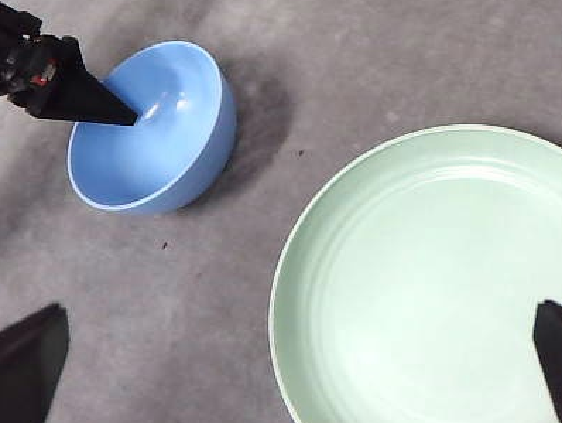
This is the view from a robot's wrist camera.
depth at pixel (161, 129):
501 millimetres
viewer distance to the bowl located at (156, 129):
502 millimetres
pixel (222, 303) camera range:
422 millimetres
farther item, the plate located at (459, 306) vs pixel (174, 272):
pixel (174, 272)
